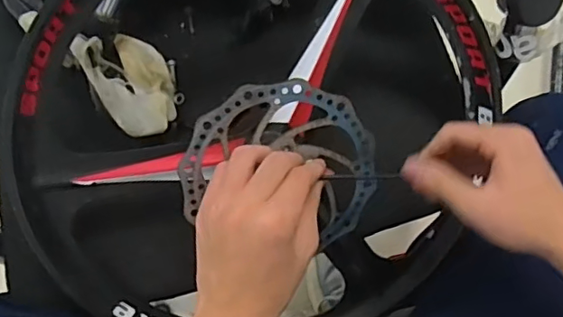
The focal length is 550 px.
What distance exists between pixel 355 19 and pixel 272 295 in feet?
0.765

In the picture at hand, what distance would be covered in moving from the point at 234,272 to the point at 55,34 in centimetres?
22.2

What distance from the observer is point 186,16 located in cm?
57.0

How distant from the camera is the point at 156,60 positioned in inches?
21.96

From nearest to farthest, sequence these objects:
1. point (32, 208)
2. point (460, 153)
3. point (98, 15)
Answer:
point (460, 153)
point (32, 208)
point (98, 15)

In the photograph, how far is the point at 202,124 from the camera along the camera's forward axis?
0.406m

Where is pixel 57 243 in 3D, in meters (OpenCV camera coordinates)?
(-0.187, 0.070, 0.473)

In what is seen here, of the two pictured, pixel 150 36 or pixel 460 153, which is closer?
pixel 460 153

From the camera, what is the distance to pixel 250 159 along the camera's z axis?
38.6cm

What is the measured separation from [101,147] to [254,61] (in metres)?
0.175

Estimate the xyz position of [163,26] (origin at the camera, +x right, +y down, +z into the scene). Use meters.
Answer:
(-0.123, -0.138, 0.573)

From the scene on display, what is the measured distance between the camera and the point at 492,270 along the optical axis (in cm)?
53.2

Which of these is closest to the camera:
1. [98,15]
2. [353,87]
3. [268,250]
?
[268,250]

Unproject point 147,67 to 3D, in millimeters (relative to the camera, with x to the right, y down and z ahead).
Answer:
(-132, -91, 550)

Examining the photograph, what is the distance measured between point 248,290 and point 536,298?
30.9cm

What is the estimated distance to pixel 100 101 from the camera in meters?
0.467

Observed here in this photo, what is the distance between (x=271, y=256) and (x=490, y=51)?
26.5cm

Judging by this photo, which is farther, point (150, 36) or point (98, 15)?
point (150, 36)

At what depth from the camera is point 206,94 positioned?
0.574 metres

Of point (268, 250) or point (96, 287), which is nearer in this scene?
point (268, 250)

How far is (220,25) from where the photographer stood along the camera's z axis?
23.37 inches

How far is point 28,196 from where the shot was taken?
45.4 centimetres
